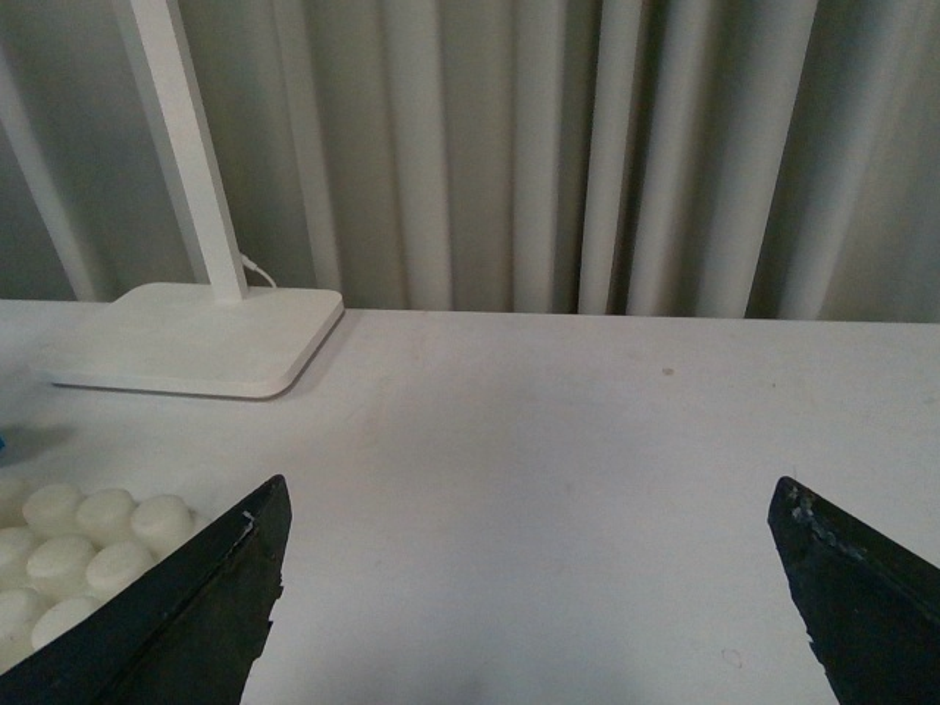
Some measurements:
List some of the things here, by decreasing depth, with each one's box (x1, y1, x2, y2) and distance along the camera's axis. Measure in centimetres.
white desk lamp: [32, 0, 344, 398]; 48.5 cm
gray curtain: [0, 0, 940, 322]; 47.4 cm

